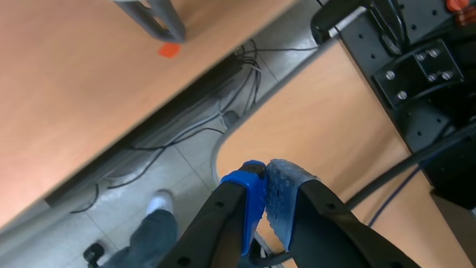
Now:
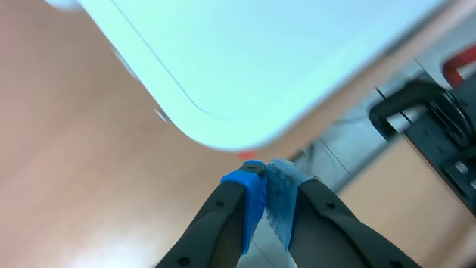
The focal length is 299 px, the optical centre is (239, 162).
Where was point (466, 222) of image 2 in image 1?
[387, 134]
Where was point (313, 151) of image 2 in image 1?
[260, 81]
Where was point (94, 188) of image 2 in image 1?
out of view
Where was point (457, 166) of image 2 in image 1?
[386, 73]
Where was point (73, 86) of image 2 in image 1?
out of view
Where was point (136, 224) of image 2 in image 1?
[41, 129]
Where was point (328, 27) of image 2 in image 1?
out of view
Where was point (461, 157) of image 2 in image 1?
[391, 64]
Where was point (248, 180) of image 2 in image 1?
on the gripper
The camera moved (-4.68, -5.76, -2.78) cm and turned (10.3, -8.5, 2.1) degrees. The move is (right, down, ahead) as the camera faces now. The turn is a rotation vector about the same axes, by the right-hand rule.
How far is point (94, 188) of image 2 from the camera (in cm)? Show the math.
Match in image 1: out of view, so can't triangulate
Estimated depth: about 47.3 cm
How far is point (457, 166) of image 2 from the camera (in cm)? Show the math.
Match in image 1: (386, 73)
Lens distortion: small
Corrected for the turn = (386, 73) rotated by (-10.3, 8.5, -2.1) degrees = (436, 118)
Parallax in y = 118 - 166 = -48 px
Pixels from centre = 118 - 162 = -44 px
Depth = (focal length * move down - pixels from centre * move ahead) / parallax = (299 * (-5.76) - (-44) * (-2.78)) / (-48) = (-1722.24 - 122.32) / (-48) = -1844.56 / (-48) = 38.4 cm
